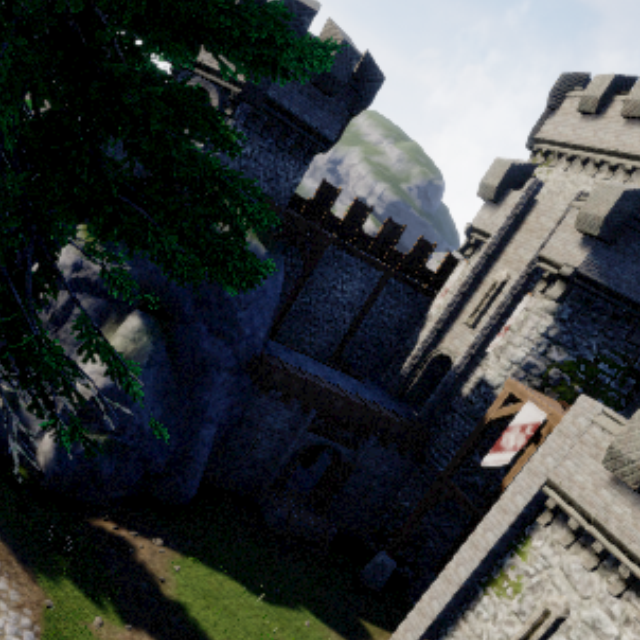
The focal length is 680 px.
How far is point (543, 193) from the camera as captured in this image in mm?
38290

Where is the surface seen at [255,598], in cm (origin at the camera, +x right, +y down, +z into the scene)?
(-221, 923, 2164)

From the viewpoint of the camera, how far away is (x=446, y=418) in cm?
3030

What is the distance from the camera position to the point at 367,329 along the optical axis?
1393 inches

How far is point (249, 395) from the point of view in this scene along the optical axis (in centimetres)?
2644

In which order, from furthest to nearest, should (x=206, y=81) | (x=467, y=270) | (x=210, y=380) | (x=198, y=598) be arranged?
1. (x=467, y=270)
2. (x=206, y=81)
3. (x=210, y=380)
4. (x=198, y=598)

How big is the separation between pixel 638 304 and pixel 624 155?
1030 centimetres

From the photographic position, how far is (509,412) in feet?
83.9

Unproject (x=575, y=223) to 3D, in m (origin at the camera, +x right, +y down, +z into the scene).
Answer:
(9.18, -3.44, 28.12)

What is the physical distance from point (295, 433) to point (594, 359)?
1155 cm

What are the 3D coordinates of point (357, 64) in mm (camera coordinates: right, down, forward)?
(1154, -10207, 29271)

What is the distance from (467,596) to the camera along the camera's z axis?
22544mm

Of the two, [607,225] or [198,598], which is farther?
[607,225]

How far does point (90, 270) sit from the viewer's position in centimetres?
2266

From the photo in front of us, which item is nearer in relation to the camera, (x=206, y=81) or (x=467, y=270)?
(x=206, y=81)

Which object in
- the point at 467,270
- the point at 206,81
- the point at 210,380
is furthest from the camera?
the point at 467,270

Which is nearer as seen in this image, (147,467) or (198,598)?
(198,598)

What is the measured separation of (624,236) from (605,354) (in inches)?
171

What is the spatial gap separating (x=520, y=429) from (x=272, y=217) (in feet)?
67.8

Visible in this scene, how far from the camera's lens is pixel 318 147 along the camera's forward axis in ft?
96.2

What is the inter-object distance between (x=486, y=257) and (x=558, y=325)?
208 inches

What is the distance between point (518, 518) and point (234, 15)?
20055 millimetres

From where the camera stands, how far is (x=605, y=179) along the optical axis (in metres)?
35.1
